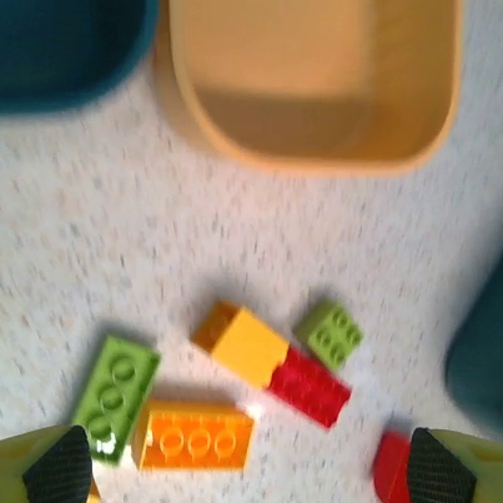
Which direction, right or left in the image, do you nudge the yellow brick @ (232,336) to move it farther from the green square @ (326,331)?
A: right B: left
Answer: B
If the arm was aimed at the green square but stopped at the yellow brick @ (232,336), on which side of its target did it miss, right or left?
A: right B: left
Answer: B
